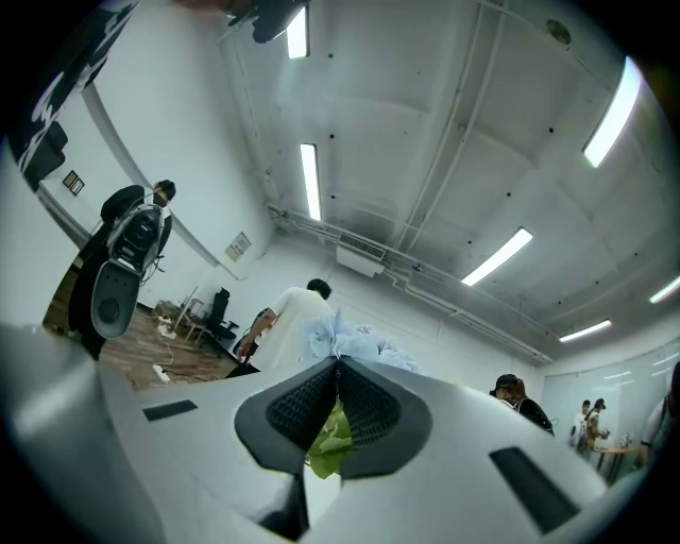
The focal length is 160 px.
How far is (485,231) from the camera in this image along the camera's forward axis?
1.992 meters

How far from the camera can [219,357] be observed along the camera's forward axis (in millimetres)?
2266

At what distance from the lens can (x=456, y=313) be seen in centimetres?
261.2

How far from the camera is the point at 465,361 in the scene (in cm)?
259.1

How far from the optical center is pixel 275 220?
3.485 meters

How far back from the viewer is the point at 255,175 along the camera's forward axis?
2.486m

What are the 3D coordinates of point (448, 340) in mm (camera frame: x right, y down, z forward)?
(2206, 1309, 2812)

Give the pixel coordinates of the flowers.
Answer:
(356,345)

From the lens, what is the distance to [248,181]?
94.42 inches

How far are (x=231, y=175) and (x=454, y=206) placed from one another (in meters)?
3.519

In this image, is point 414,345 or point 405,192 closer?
point 405,192

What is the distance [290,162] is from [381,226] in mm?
1963

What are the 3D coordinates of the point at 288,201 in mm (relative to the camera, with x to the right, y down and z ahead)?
(-1100, -1573, 3084)

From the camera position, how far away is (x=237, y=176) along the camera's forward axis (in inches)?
85.44

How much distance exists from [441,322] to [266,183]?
4.447 m

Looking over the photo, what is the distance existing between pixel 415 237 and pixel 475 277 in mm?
1134

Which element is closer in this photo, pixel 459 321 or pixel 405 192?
pixel 405 192

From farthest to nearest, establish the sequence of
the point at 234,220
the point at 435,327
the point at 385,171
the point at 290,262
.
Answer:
1. the point at 290,262
2. the point at 435,327
3. the point at 234,220
4. the point at 385,171
